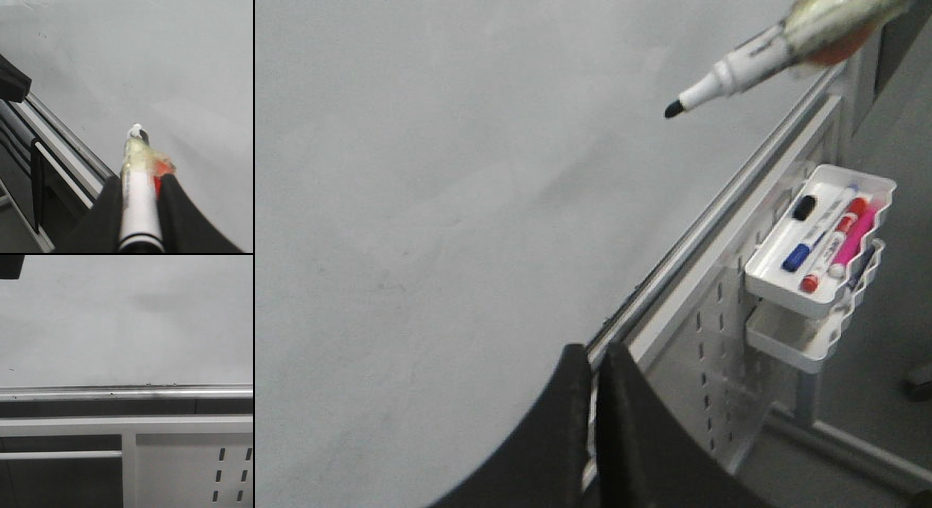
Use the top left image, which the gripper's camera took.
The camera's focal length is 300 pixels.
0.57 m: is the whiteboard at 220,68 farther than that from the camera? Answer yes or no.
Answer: No
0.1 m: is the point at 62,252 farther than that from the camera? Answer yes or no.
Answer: No
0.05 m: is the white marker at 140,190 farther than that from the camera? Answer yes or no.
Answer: Yes
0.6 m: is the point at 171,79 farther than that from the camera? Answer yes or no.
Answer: No
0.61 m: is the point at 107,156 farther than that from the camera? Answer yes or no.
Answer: No
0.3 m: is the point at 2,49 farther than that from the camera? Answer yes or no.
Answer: Yes
